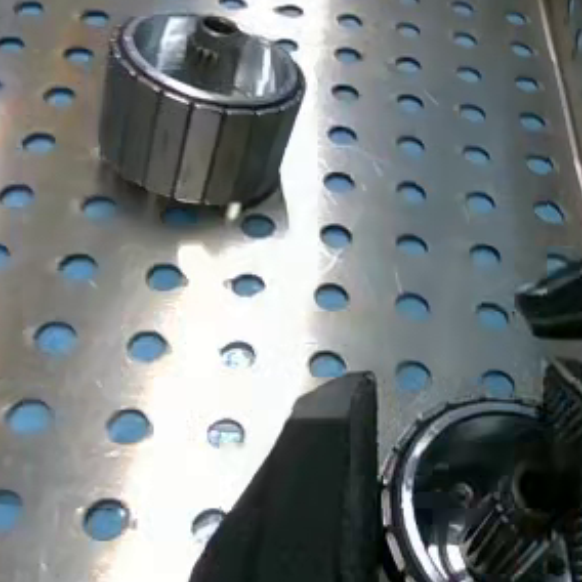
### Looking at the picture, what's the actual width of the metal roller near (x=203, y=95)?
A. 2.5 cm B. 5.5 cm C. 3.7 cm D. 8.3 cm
C

